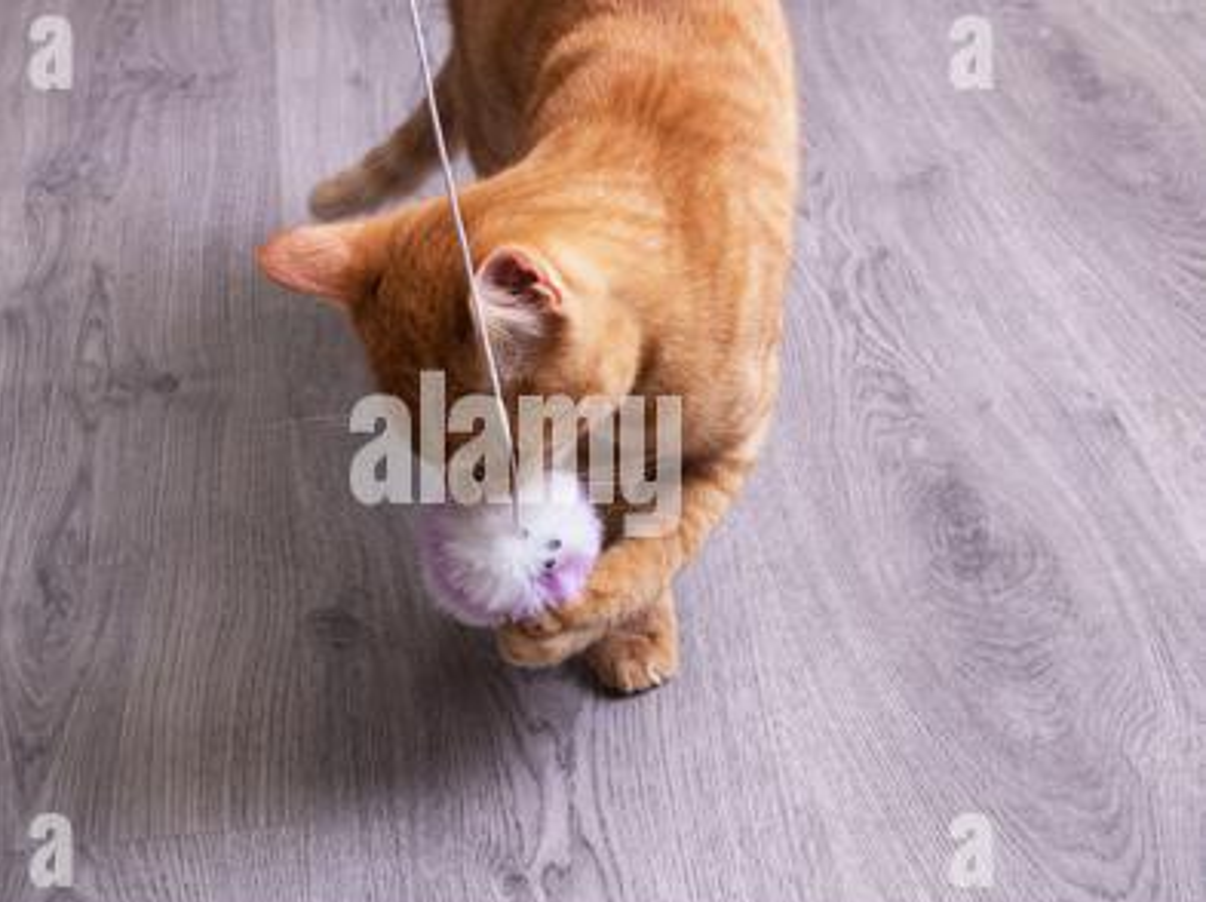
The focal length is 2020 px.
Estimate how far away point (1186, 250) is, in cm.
76.8
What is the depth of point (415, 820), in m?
0.61
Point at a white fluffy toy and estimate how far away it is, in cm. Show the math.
Location: (510, 553)
Endpoints: (425, 581), (599, 523)
Apparent size = √((599 − 425)² + (581 − 523)²) = 183 px
True size ≈ 5.0 cm
Distance = focal length × true size ÷ apparent size = 2020 × 5.0 ÷ 183 = 55.2 cm
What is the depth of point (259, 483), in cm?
71.7
